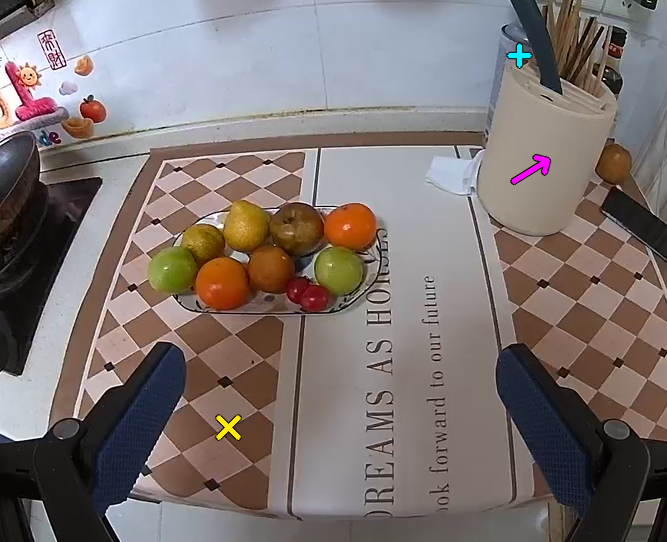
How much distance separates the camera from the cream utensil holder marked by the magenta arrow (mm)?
About 382 millimetres from the camera.
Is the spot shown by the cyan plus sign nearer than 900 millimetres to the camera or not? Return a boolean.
true
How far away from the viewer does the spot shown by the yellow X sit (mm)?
It's about 386 millimetres away.
